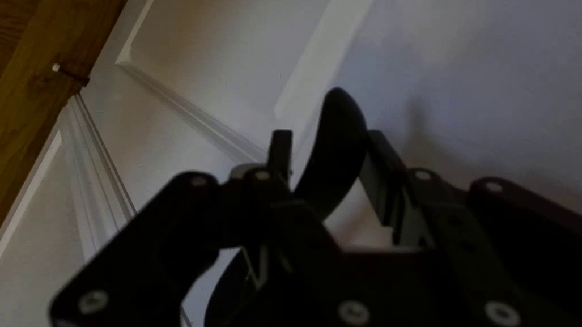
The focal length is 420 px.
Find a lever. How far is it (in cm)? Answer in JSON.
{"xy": [336, 140], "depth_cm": 16.5}
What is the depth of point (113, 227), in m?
0.42
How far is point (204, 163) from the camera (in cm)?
35.9
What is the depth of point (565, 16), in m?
0.17
